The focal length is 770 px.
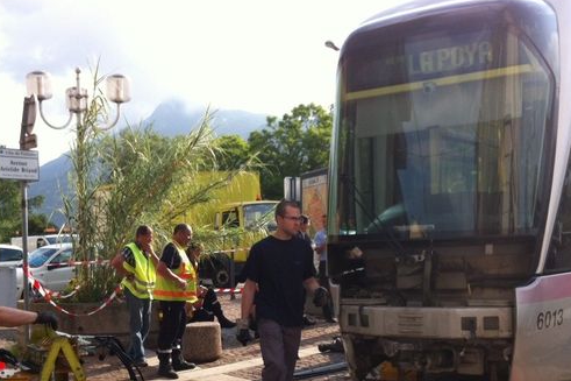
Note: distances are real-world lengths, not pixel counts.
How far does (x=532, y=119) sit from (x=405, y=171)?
114 cm

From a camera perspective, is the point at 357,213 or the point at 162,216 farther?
the point at 162,216

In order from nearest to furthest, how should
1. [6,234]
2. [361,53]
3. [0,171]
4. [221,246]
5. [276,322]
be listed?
[276,322] → [361,53] → [0,171] → [221,246] → [6,234]

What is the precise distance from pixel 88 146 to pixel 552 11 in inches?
309

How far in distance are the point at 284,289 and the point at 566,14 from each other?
3093 millimetres

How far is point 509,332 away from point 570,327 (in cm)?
73

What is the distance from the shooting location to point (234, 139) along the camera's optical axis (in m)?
50.8

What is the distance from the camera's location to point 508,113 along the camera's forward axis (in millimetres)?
6091

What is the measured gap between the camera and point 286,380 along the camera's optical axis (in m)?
5.84

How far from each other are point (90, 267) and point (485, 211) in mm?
7055

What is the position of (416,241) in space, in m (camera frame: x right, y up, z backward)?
(1.07, -0.42, -6.31)

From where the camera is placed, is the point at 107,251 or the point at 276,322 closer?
the point at 276,322

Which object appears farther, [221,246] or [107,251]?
[221,246]

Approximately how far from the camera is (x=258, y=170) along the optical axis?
16391 mm

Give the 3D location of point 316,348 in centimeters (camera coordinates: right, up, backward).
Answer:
(43, -218, -1058)

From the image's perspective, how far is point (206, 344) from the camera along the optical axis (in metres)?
9.75

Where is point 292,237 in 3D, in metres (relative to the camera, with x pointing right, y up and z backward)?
(0.05, -0.37, -6.05)

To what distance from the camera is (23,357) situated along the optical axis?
447 cm

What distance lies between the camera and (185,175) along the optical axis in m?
12.4

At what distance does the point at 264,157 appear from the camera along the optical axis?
48.6 m

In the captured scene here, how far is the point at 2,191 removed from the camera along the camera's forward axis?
5626cm

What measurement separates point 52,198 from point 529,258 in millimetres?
8182

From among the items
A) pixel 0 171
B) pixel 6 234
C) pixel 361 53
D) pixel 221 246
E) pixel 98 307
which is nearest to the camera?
pixel 361 53
